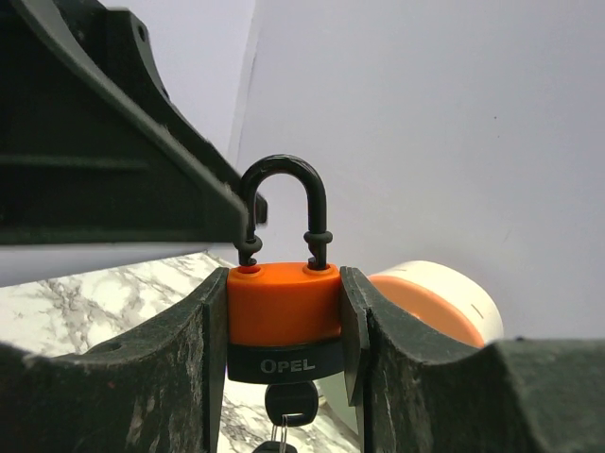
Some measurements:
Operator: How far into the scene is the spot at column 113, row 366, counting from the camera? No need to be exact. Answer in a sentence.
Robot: That's 53 millimeters.
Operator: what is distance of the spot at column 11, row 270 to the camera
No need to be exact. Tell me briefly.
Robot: Roughly 633 millimeters from the viewpoint.
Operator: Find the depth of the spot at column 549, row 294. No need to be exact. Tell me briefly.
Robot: Roughly 576 millimeters from the viewpoint.
